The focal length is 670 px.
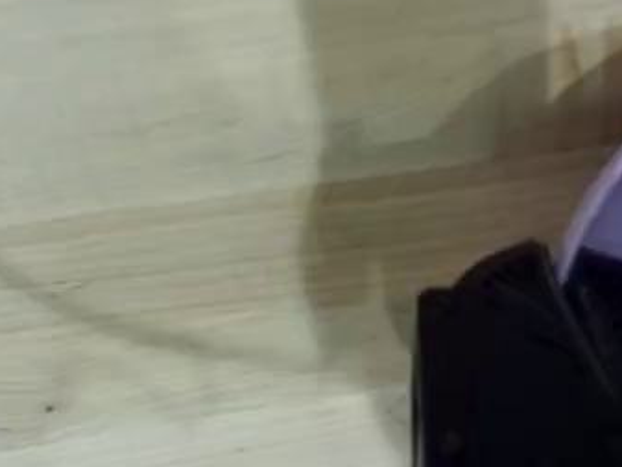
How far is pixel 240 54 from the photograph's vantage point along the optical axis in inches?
8.90

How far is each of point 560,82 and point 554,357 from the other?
126 mm

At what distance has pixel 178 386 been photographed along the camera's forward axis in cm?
27.5

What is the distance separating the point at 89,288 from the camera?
258 millimetres

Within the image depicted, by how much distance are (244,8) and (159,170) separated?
63mm

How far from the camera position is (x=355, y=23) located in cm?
22.2

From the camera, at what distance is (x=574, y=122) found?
23.5 cm

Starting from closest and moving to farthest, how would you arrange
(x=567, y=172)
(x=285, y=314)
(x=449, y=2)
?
(x=449, y=2)
(x=567, y=172)
(x=285, y=314)

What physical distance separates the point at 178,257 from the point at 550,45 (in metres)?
0.154

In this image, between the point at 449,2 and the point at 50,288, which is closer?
the point at 449,2

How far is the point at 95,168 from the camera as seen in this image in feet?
0.790

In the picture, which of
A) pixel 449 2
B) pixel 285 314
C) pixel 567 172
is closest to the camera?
pixel 449 2

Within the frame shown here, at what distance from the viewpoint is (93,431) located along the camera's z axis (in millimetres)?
283

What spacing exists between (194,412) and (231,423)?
1.6 cm

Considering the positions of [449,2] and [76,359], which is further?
[76,359]

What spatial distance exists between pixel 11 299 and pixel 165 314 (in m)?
0.053

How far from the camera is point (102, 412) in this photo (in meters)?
0.280

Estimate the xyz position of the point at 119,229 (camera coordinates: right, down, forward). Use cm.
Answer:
(-6.7, -0.1, 25.0)

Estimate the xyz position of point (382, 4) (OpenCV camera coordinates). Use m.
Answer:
(0.024, -0.076, 0.220)

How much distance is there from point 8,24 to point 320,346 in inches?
6.06

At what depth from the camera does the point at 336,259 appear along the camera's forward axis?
25.5 cm

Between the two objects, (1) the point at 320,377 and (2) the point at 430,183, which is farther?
(1) the point at 320,377

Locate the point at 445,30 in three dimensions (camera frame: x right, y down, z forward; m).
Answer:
(0.046, -0.069, 0.223)
